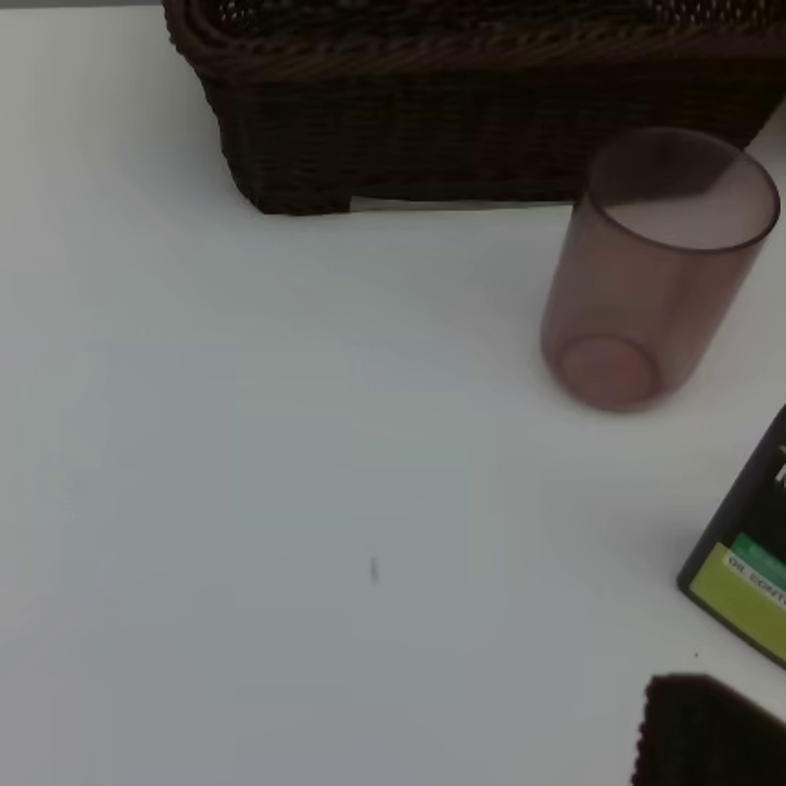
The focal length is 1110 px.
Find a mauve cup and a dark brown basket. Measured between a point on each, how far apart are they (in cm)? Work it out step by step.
Mauve cup: at (676, 211), depth ≈ 43.9 cm
Dark brown basket: at (341, 99), depth ≈ 49.7 cm
Gap across the image ≈ 13.9 cm
Depth gap = 49.7 − 43.9 = 5.8 cm
Distance = √(gap across the image² + depth gap²) = √(13.9² + 5.8²) = 15.1 cm
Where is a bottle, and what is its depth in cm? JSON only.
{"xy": [753, 567], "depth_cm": 38.1}
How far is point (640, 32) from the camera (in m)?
0.459
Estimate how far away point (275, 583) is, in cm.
42.4
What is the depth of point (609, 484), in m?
0.455
